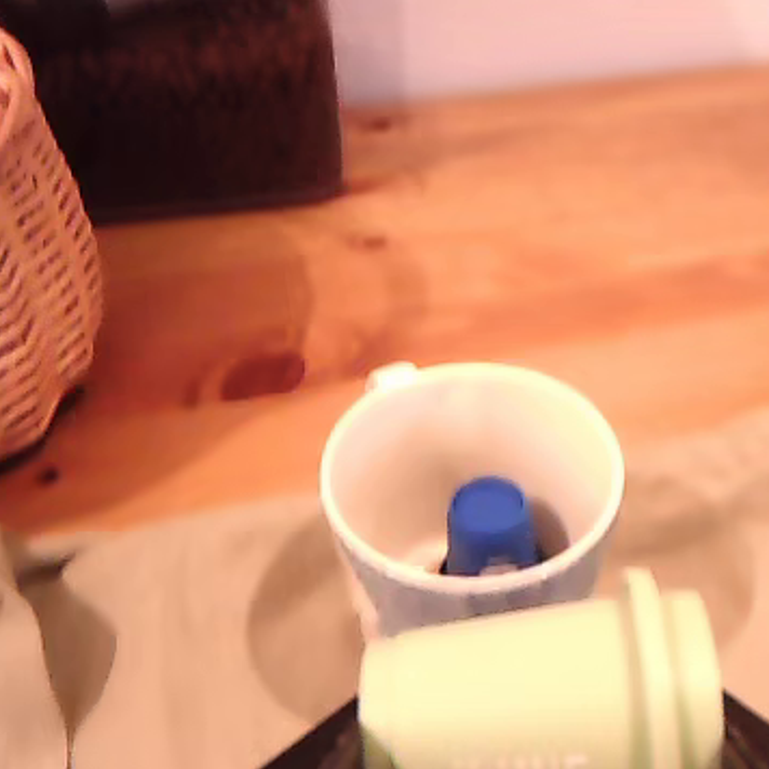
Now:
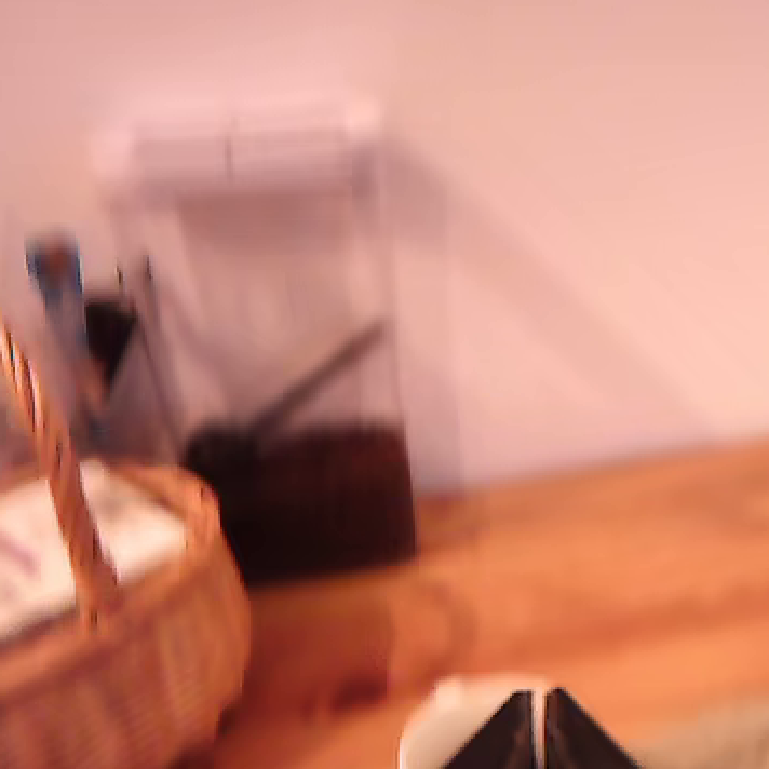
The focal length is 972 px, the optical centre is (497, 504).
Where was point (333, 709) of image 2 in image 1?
[227, 397]
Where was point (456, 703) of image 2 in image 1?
[403, 397]
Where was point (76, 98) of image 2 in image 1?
out of view
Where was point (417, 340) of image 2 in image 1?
out of view
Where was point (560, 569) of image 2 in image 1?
[539, 220]
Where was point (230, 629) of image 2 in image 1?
[62, 270]
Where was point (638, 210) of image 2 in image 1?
out of view
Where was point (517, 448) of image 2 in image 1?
[481, 51]
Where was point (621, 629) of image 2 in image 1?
[621, 304]
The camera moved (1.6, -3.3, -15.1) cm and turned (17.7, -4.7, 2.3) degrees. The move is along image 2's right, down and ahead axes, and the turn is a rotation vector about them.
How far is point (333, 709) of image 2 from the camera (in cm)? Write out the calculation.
In image 1: (227, 397)
Lens distortion: small
With the camera's turn undone = (227, 397) rotated by (-17.7, 4.7, -2.3) degrees = (310, 709)
Shift in x = 310 − 333 = -23 px
Pixels from centre = 310 − 497 = -187 px
Depth = (focal length × move right − pixels from centre × move ahead) / shift = (972 × 1.6 − (-187) × (-15.1)) / (-23) = (1555.2 − 2823.7) / (-23) = -1268.5 / (-23) = 55.2 cm
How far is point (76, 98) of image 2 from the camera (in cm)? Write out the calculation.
In image 1: out of view, so can't triangulate
Depth by eye ≈ 56.0 cm
